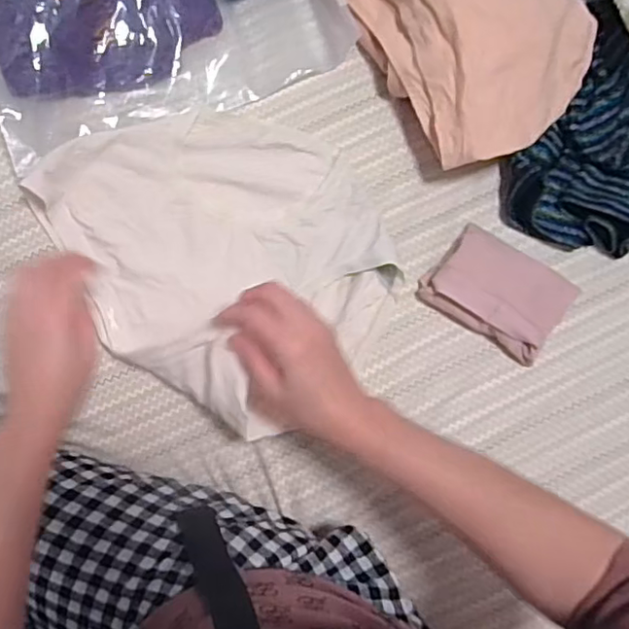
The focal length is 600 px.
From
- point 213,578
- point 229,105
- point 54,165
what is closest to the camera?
point 213,578

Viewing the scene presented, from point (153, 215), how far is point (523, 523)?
399mm

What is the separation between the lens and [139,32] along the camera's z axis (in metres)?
0.546

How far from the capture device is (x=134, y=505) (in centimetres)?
51.8

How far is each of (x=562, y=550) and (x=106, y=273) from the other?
423mm

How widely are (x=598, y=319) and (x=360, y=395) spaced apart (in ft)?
1.040

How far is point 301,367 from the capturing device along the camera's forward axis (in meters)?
0.464

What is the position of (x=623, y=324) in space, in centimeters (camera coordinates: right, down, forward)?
(30.6, 0.7, 67.2)

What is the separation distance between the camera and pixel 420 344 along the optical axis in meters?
0.624

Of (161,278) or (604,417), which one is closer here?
(161,278)

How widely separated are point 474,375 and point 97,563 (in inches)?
15.57

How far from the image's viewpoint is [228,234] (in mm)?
582

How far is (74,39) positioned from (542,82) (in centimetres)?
45.1

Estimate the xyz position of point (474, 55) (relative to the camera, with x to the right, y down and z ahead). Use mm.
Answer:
(143, -239, 566)

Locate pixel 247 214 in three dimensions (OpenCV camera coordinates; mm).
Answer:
(-69, -101, 589)

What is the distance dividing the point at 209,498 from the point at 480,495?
24.0 centimetres

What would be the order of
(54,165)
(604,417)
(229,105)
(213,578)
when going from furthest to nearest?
(604,417) > (229,105) > (54,165) > (213,578)

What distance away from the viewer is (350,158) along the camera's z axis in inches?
24.46

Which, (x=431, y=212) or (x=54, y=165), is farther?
(x=431, y=212)

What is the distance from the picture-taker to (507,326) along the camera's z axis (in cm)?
61.1

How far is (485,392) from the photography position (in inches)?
24.97

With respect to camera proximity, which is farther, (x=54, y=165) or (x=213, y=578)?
(x=54, y=165)

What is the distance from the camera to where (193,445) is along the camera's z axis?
583 millimetres
